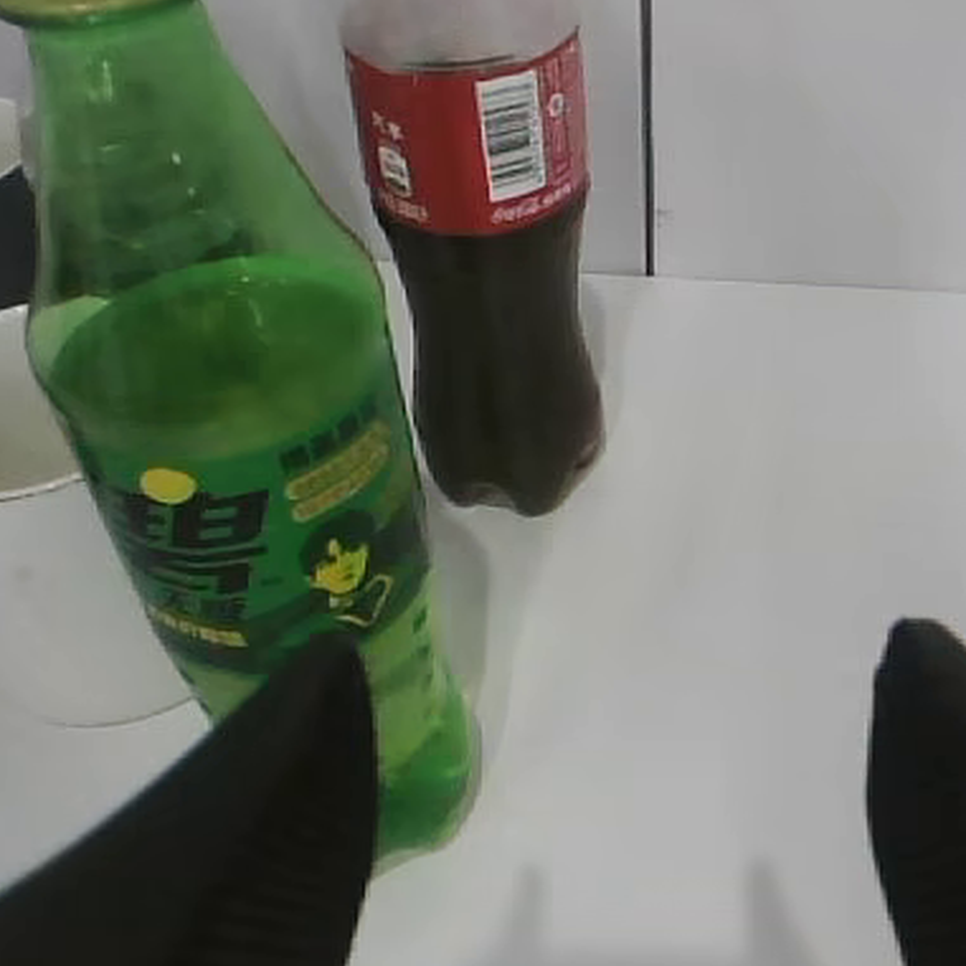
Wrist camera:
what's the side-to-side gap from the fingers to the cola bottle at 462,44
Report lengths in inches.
1.5 to the left

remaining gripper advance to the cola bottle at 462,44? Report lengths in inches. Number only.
9.2

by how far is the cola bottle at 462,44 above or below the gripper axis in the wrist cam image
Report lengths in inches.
1.6 up

